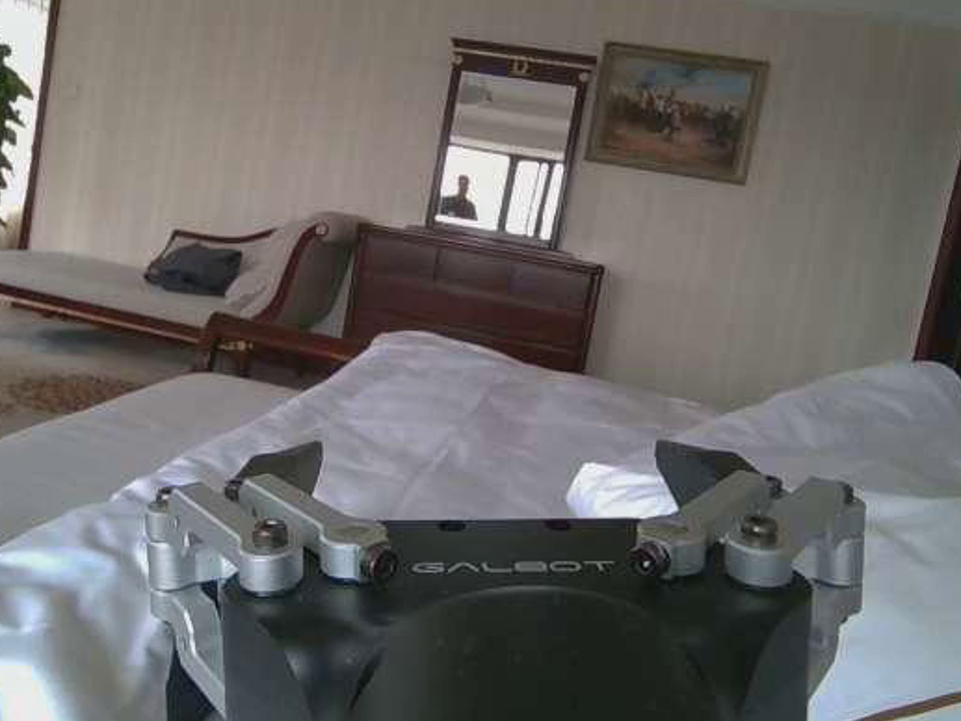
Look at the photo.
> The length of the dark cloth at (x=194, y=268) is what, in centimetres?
Best guess, 42.3cm.
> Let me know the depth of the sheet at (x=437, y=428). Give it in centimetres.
Approximately 111.5cm.
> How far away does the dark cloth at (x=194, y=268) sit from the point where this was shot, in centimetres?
Close to 349.3cm.
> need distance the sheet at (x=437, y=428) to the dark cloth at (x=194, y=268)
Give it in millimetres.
Just about 2683mm.
